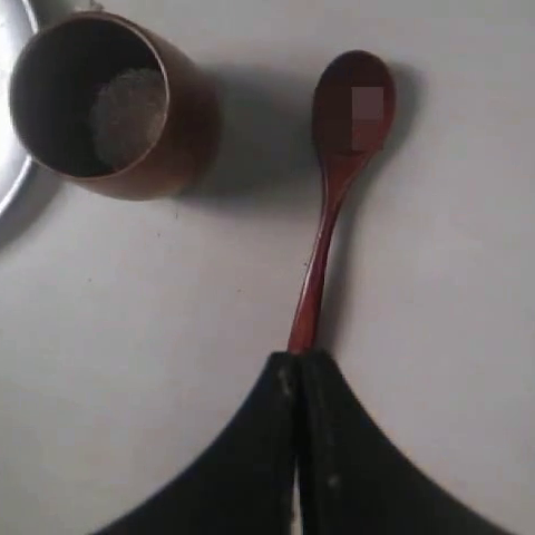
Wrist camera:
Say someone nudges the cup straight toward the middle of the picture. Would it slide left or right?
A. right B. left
A
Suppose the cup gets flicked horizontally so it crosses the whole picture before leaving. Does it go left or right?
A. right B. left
A
